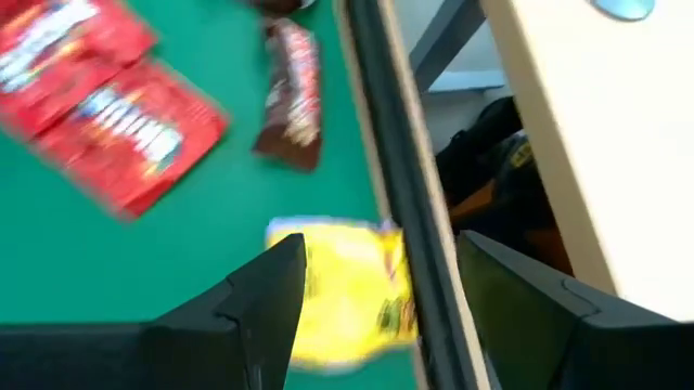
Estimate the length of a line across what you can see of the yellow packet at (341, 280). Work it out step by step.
True size ≈ 7.7 cm
Edges: (331, 219), (356, 365)
Apparent size = sqrt((356 - 331)^2 + (365 - 219)^2) = 148 px
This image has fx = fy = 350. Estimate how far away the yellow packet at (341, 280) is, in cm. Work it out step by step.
Distance from the camera = focal length * true size / apparent size = 350 * 7.7 / 148 = 18.2 cm
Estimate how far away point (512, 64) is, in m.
0.255
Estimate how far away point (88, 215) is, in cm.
17.6
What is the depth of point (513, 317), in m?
0.076
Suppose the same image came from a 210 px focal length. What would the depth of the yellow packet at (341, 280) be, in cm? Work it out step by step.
Distance from the camera = focal length * true size / apparent size = 210 * 7.7 / 148 = 10.9 cm
